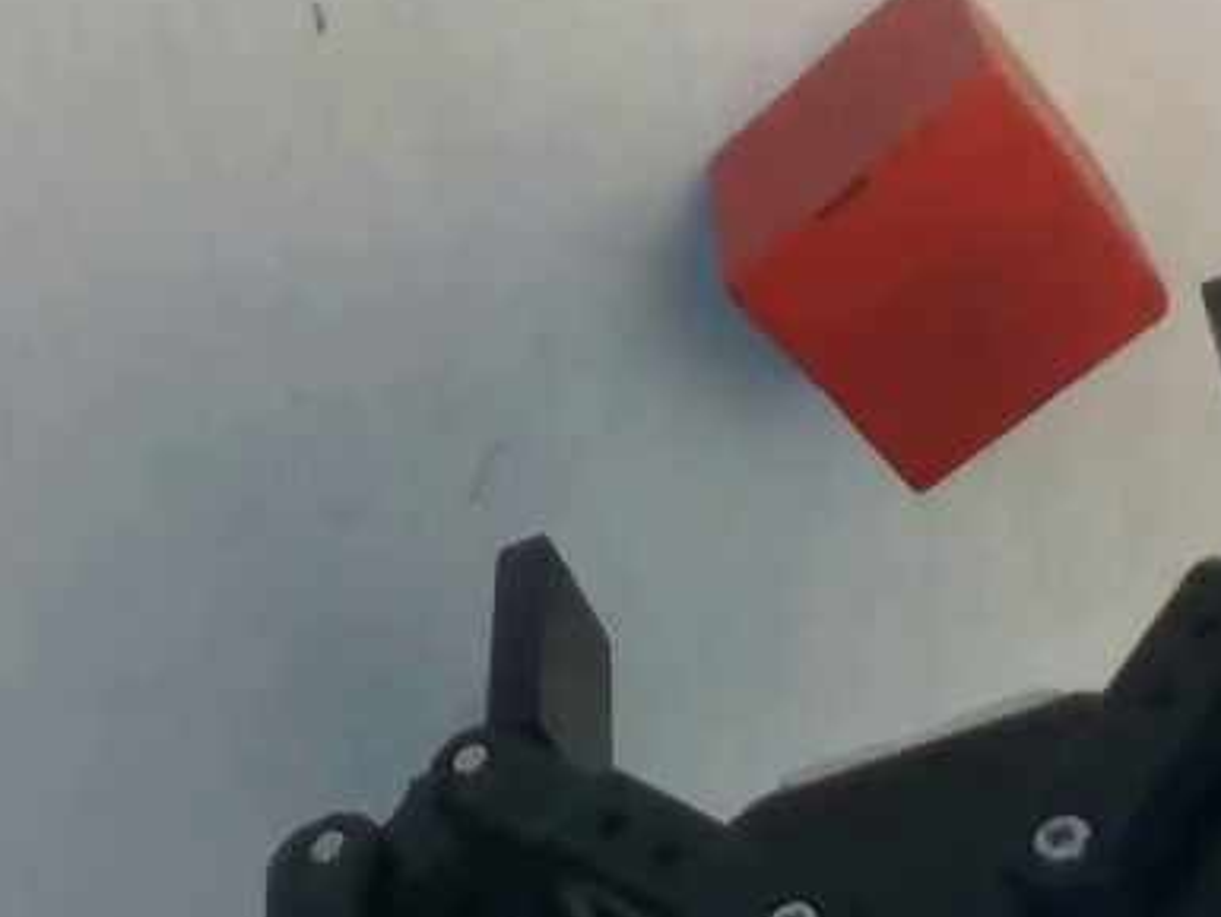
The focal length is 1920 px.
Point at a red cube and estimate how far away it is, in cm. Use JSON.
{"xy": [924, 236], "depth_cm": 27.9}
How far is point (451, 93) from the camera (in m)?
0.318
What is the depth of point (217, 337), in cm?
34.3
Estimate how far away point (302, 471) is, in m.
0.359
